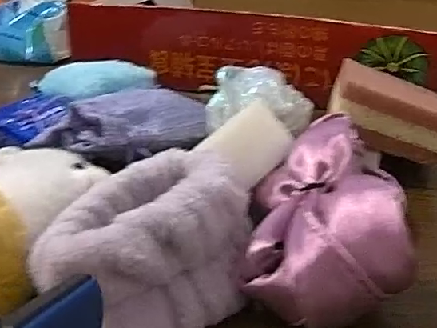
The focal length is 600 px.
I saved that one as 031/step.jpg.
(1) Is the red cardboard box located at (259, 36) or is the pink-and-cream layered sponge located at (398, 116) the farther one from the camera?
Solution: the red cardboard box
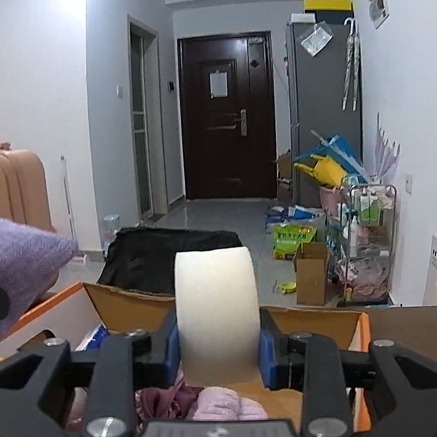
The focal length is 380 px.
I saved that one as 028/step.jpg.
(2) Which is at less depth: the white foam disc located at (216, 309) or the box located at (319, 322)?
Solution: the white foam disc
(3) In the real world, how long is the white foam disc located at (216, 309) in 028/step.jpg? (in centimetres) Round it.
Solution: around 5 centimeters
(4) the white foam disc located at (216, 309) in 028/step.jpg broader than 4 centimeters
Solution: no
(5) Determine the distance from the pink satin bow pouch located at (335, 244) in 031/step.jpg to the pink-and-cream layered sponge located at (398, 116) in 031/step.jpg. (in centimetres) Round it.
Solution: around 13 centimeters
